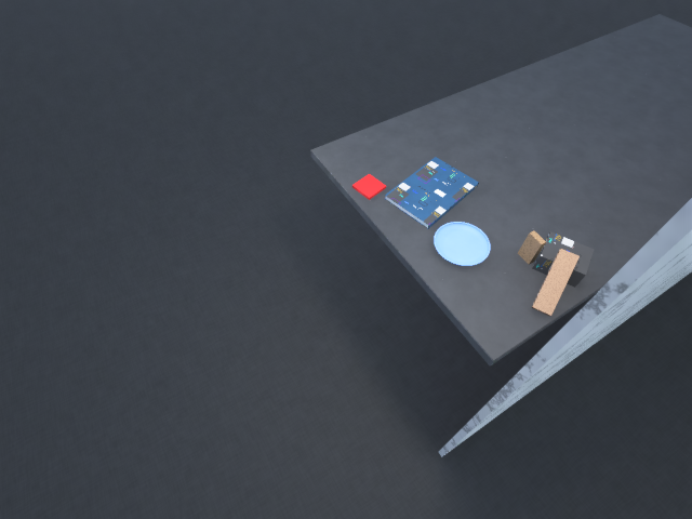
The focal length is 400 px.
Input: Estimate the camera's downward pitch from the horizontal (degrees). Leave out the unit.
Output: 54
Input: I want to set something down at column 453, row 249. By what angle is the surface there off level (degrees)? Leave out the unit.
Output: 0
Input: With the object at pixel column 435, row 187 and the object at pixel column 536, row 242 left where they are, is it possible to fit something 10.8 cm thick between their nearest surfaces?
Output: yes
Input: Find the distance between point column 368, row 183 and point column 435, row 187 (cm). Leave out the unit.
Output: 19.0
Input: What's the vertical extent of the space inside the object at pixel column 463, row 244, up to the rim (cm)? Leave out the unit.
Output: 1.0
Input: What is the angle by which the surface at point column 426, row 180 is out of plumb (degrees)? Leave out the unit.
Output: 90
